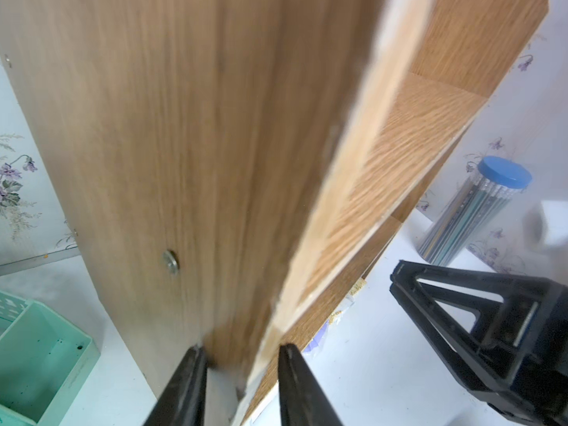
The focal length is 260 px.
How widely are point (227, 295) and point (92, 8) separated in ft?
0.258

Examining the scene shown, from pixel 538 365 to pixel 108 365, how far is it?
40.3cm

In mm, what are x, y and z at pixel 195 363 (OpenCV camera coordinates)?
(-28, 44, 80)

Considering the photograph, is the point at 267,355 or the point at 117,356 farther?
the point at 117,356

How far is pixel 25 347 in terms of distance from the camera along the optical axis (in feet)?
0.848

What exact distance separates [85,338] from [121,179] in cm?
31.5

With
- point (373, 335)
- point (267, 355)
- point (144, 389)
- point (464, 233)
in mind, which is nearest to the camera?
point (267, 355)

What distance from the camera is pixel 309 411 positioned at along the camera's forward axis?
66 mm

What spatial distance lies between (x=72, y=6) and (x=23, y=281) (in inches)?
18.31

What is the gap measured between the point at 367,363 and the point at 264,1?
45.5 centimetres

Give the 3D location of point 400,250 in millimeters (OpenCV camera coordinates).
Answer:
(238, 73, 599)

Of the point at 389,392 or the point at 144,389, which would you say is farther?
the point at 389,392

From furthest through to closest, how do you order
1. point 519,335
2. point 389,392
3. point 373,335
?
1. point 373,335
2. point 389,392
3. point 519,335

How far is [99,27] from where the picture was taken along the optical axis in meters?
0.062

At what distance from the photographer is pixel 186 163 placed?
5.8cm

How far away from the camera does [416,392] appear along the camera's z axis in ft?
1.312

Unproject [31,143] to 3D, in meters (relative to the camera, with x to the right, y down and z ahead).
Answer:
(-0.344, -0.089, 0.309)

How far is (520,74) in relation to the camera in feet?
1.935

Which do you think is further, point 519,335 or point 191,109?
point 519,335

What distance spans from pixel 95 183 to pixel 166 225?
6.7cm

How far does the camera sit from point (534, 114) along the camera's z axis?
0.590 meters

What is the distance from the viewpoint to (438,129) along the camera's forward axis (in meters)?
0.209

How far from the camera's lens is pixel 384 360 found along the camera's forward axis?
419 mm
